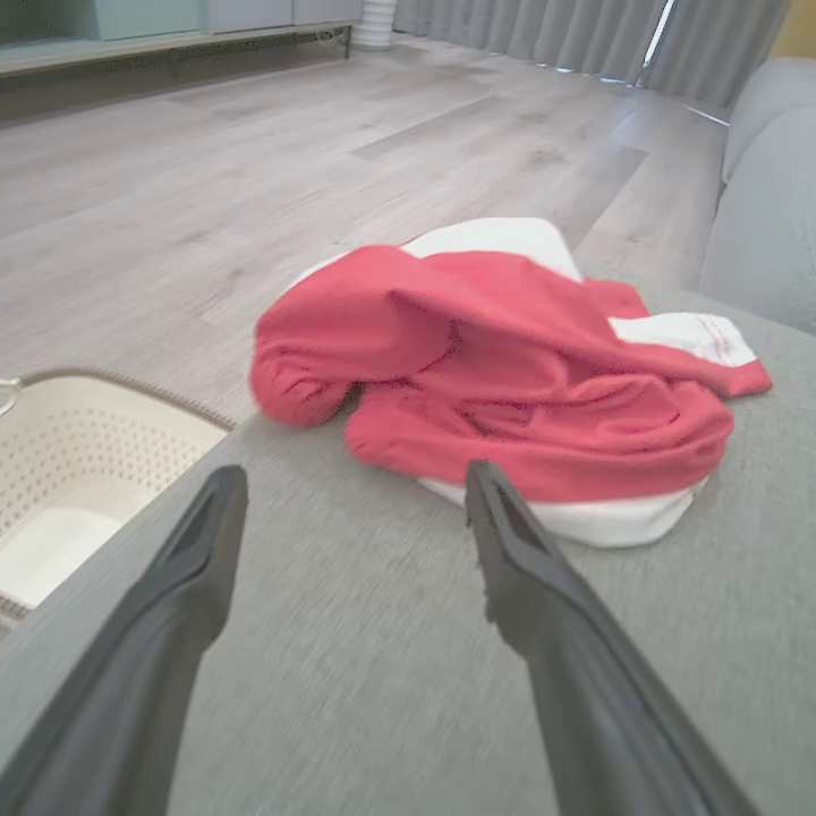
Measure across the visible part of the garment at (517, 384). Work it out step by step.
Physical size ≈ 18.1 cm
Endpoints: (273, 305), (723, 451)
Size in the image = √((723 - 273)² + (451 - 305)²) = 473 px
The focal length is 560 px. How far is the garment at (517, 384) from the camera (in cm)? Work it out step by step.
Depth = focal length · physical size / size in the image = 560 · 18.1 / 473 = 21.4 cm
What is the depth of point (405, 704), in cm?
15.4
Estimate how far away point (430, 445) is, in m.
0.195
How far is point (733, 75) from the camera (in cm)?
273.5
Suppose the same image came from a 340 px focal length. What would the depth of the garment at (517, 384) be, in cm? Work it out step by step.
Depth = focal length · physical size / size in the image = 340 · 18.1 / 473 = 13.0 cm
